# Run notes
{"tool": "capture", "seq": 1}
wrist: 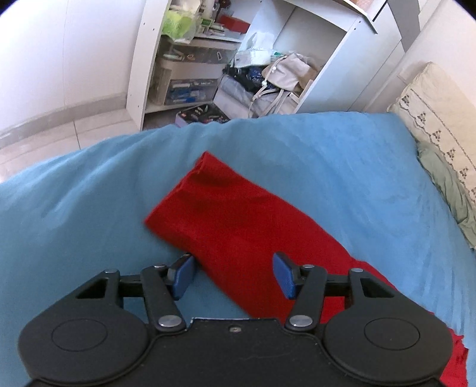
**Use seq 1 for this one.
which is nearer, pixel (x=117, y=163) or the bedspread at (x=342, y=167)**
pixel (x=117, y=163)

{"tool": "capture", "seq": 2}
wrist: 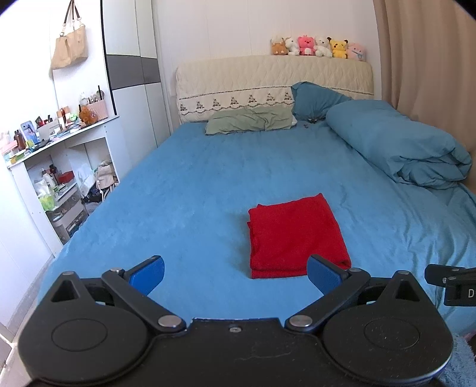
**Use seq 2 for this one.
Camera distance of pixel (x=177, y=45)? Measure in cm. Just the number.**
150.9

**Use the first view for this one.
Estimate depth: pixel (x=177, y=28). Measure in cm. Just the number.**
45.2

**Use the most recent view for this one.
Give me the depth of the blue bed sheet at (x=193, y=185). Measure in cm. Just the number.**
84.3

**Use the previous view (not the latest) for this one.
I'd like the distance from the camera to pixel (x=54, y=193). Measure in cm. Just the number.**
12.5

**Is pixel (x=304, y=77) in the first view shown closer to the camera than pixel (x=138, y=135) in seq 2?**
yes

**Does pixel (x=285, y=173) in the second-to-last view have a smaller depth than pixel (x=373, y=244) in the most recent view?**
yes

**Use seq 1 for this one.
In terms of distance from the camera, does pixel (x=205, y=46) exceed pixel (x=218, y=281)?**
yes

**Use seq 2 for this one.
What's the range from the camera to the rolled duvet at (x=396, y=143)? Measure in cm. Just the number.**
69.2

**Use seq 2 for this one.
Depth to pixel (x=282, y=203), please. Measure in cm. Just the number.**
68.4

